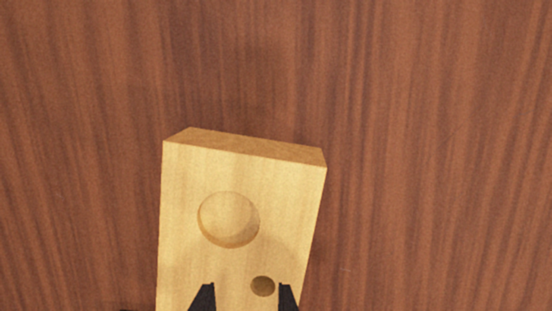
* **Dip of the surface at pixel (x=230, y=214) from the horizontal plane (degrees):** 0
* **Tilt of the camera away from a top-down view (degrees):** 16
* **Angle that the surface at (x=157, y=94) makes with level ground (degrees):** 0
